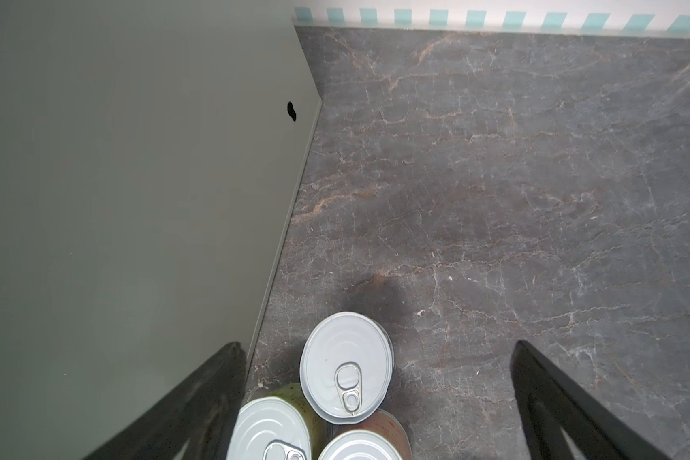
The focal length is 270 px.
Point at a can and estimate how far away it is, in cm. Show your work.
Pixel: (348, 349)
Edges: (302, 354), (388, 383)
Size in the image = √((388 − 302)² + (383 − 354)²) = 91 px
Real size ≈ 7.4 cm
Depth = focal length × real size ÷ size in the image = 270 × 7.4 ÷ 91 = 22.0 cm
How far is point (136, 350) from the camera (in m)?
0.16
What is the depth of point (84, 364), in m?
0.14
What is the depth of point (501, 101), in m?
0.37
